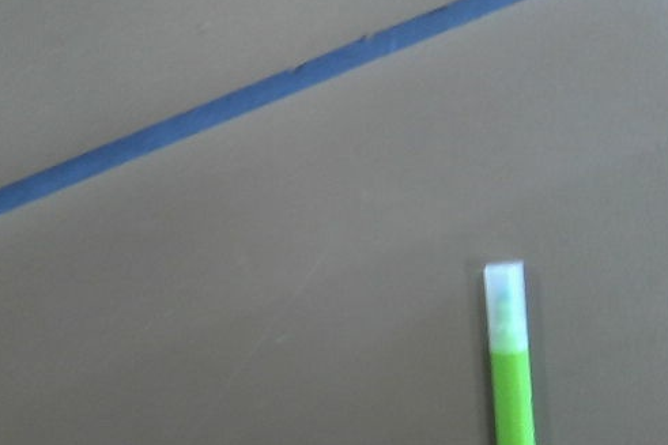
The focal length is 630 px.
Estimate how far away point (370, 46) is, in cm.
25.1
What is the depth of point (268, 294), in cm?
26.0
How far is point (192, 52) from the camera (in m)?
0.249
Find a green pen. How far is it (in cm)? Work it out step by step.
Position in the image: (514, 417)
Edges: (494, 419), (532, 416)
Span in pixels = sqrt((532 - 494)**2 + (419 - 416)**2) = 38 px
True span ~ 1.6 cm
Depth = focal length * true span / span in pixels = 630 * 1.6 / 38 = 26.5 cm
